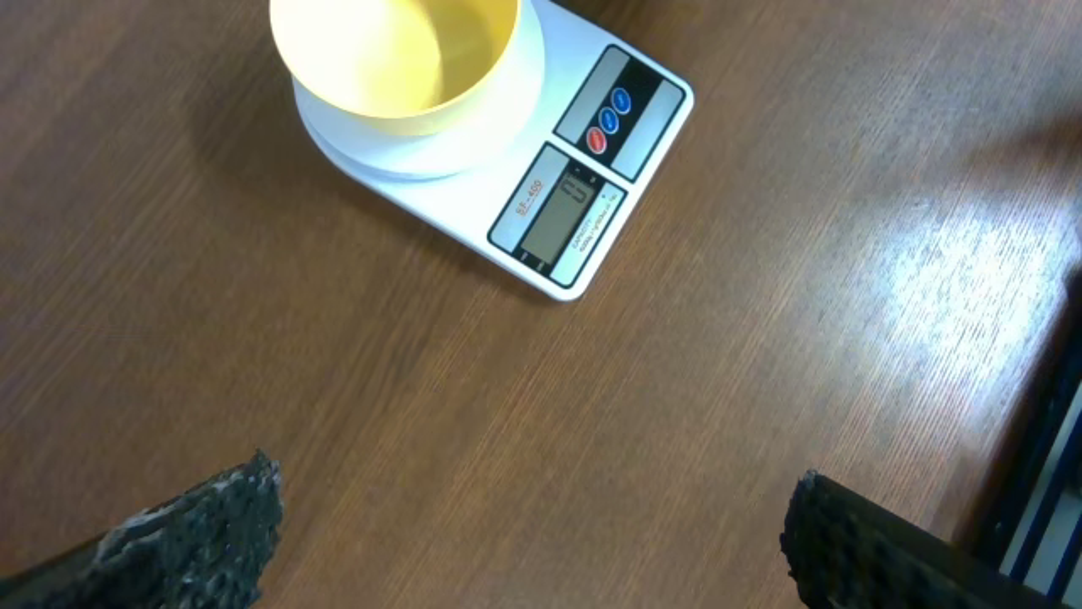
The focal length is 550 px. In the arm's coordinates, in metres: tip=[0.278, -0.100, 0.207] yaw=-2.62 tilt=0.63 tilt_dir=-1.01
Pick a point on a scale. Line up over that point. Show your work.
Scale: at (524, 180)
Going straight down, the gripper lands at: (549, 432)
Error right in the image ≈ -0.015 m
Error up in the image ≈ 0.140 m
Image right, in the arm's axes = (cos(yaw), sin(yaw)) = (cos(-2.62), sin(-2.62)) = (-0.867, -0.498)
Image up, in the arm's axes = (-sin(yaw), cos(yaw)) = (0.498, -0.867)
Move = error right × image right + error up × image up = -0.015 × (-0.867, -0.498) + 0.140 × (0.498, -0.867) = (0.083, -0.114) m
Target = tip + move = (0.278, -0.100) + (0.083, -0.114) = (0.361, -0.214) m
Length of the move = √(0.083² + (-0.114)²) = 0.141 m
Lined up before the move (within 0.02 m)? 0.141 ≥ 0.02, so no
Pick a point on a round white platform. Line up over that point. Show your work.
Round white platform: at (426, 158)
Going straight down, the gripper lands at: (549, 432)
Error right in the image ≈ -0.068 m
Error up in the image ≈ 0.146 m
Image right, in the arm's axes = (cos(yaw), sin(yaw)) = (cos(-2.62), sin(-2.62)) = (-0.867, -0.498)
Image up, in the arm's axes = (-sin(yaw), cos(yaw)) = (0.498, -0.867)
Move = error right × image right + error up × image up = -0.068 × (-0.867, -0.498) + 0.146 × (0.498, -0.867) = (0.132, -0.093) m
Target = tip + move = (0.278, -0.100) + (0.132, -0.093) = (0.410, -0.193) m
Length of the move = √(0.132² + (-0.093)²) = 0.161 m
Lined up before the move (within 0.02 m)? 0.161 ≥ 0.02, so no
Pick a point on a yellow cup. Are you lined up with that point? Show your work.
Yellow cup: at (396, 60)
Going straight down, the gripper lands at: (549, 432)
Error right in the image ≈ -0.086 m
Error up in the image ≈ 0.202 m
Image right, in the arm's axes = (cos(yaw), sin(yaw)) = (cos(-2.62), sin(-2.62)) = (-0.867, -0.498)
Image up, in the arm's axes = (-sin(yaw), cos(yaw)) = (0.498, -0.867)
Move = error right × image right + error up × image up = -0.086 × (-0.867, -0.498) + 0.202 × (0.498, -0.867) = (0.175, -0.132) m
Target = tip + move = (0.278, -0.100) + (0.175, -0.132) = (0.453, -0.232) m
Length of the move = √(0.175² + (-0.132)²) = 0.219 m
Lined up (within 0.02 m)? 0.219 ≥ 0.02, so no
